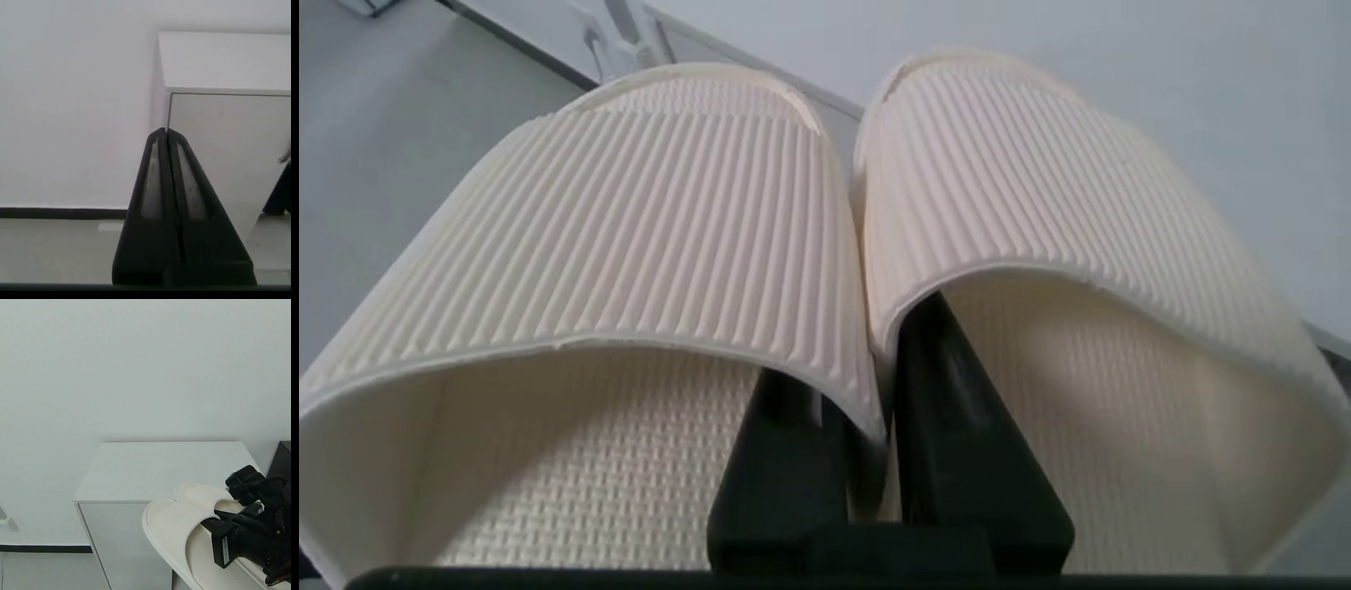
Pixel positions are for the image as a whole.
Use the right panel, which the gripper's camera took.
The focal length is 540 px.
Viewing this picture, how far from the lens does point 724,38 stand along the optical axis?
1.357ft

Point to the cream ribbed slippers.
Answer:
(678, 215)

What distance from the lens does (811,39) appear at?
15.78 inches
